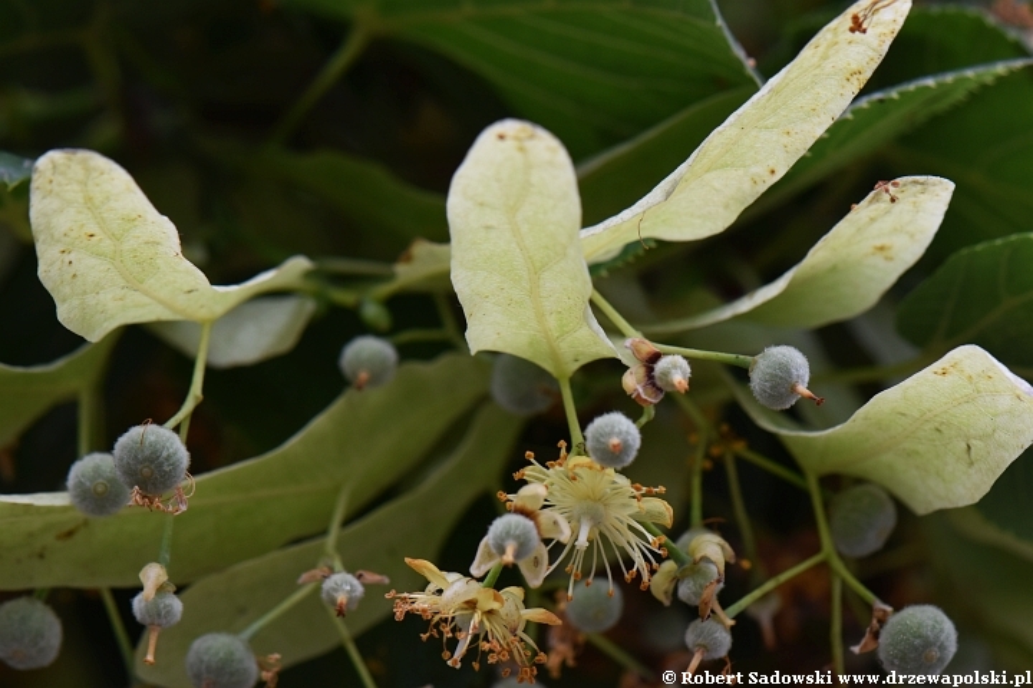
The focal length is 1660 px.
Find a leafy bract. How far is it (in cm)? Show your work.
Location: (844, 263)
Edges: (646, 331), (953, 191)
Apparent size = √((953 - 646)² + (331 - 191)²) = 337 px
Real size ≈ 2.7 cm
Distance from the camera = focal length × real size / apparent size = 1660 × 2.7 / 337 = 13.3 cm
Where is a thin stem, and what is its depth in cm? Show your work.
Location: (831, 545)
Edges: (804, 472), (870, 604)
Apparent size = √((870 - 804)² + (604 - 472)²) = 148 px
Real size ≈ 1.2 cm
Distance from the camera = focal length × real size / apparent size = 1660 × 1.2 / 148 = 13.5 cm
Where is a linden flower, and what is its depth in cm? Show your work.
Location: (475, 618)
Edges: (392, 591), (544, 654)
Apparent size = √((544 - 392)² + (654 - 591)²) = 165 px
Real size ≈ 1.2 cm
Distance from the camera = focal length × real size / apparent size = 1660 × 1.2 / 165 = 12.1 cm
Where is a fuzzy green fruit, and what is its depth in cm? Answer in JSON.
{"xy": [917, 641], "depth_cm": 12.5}
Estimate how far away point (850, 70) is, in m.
0.119
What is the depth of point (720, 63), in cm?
14.6
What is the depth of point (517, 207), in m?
0.113
